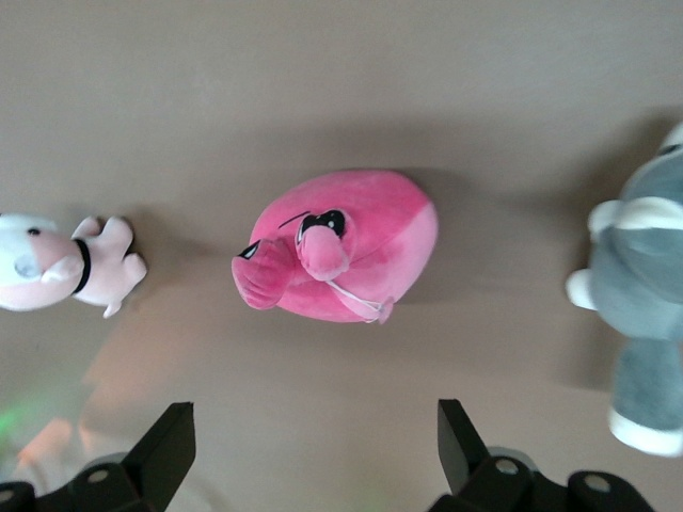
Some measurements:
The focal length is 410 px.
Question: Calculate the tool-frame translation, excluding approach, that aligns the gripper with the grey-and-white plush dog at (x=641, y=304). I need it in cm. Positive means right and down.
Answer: +24.7, -0.4

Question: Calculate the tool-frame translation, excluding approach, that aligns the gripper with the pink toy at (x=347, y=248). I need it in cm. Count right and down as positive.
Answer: +1.4, -5.1

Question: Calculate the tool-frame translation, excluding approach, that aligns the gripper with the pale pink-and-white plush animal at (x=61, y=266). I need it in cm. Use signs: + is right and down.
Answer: -29.2, -1.8

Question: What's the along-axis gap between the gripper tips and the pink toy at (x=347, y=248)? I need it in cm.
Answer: 14.2

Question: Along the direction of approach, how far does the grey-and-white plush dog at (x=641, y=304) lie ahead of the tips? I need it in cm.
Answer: 15.8

